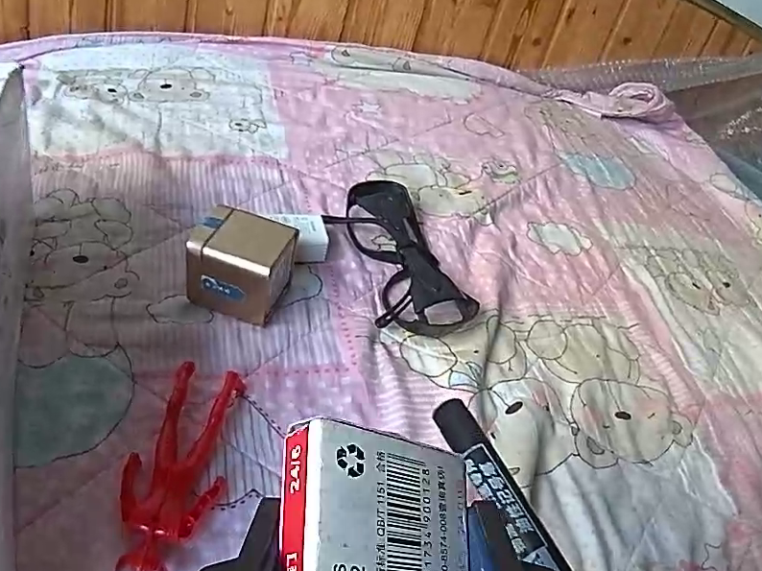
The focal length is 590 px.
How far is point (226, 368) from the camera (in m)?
0.319
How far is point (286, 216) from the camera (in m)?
0.389
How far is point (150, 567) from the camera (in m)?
0.232
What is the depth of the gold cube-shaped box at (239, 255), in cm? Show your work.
Actual size ≈ 6.2 cm
Edge pixels: (221, 314), (253, 213)
Size in pixels = sqrt((253 - 221)^2 + (314 - 213)^2) = 106 px
Distance = focal length * actual size / size in pixels = 590 * 6.2 / 106 = 34.5 cm
